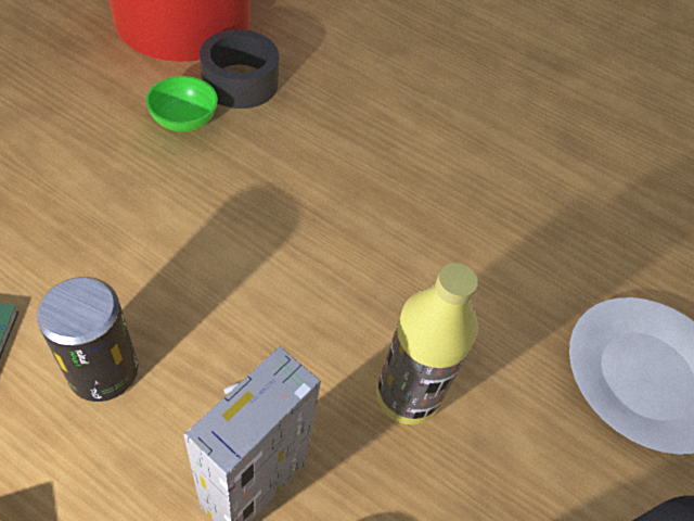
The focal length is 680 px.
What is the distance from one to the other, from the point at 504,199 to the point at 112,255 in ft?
1.55

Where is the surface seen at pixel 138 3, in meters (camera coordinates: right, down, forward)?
(-0.268, -0.329, 0.865)

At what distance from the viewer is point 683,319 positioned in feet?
2.47

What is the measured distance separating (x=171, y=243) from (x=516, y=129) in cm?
48.8

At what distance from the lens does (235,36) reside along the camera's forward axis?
0.90 m

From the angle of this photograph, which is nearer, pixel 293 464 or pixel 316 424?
pixel 293 464

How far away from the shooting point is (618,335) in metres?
0.74

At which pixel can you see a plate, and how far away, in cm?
(654, 376), 72.0 cm

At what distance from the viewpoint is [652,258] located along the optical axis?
2.688 feet

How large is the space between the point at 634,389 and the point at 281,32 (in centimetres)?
67.9

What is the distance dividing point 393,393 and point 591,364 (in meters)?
0.23

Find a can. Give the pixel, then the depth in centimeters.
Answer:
(88, 338), 54.6 centimeters

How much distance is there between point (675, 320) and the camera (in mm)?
754

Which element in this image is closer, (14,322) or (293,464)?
(293,464)

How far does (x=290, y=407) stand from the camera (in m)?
0.47

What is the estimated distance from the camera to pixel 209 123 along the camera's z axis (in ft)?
2.86

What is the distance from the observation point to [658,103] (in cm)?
99.3

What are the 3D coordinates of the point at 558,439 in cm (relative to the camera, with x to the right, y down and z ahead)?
(20.9, 17.6, 67.1)

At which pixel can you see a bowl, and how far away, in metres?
(181, 103), 0.878 metres
